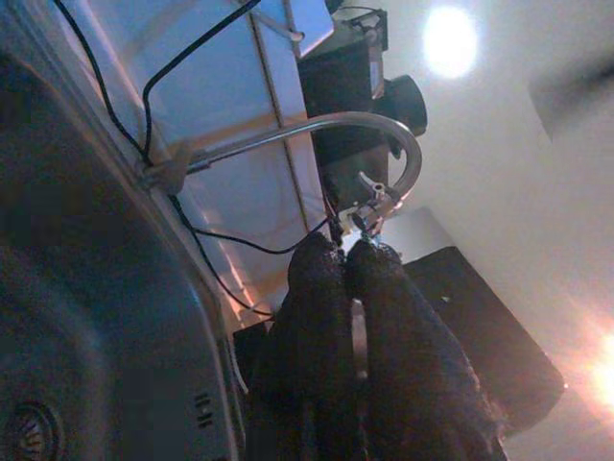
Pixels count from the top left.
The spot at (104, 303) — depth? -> 20.7 in
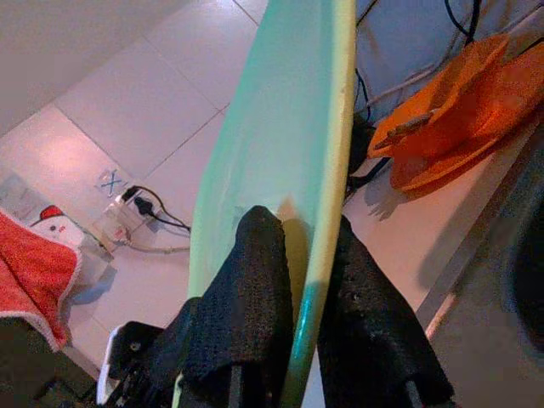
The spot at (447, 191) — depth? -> 12.7 in
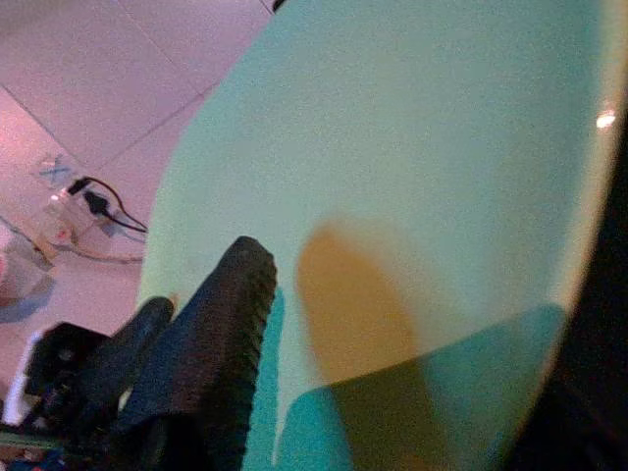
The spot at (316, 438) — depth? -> 3.6 in
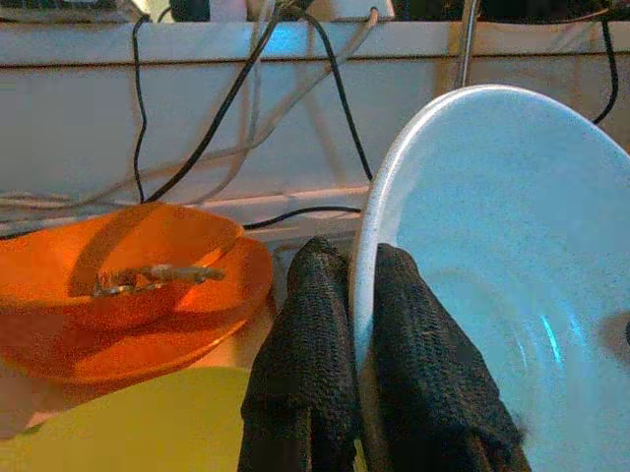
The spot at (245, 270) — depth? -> 14.9 in
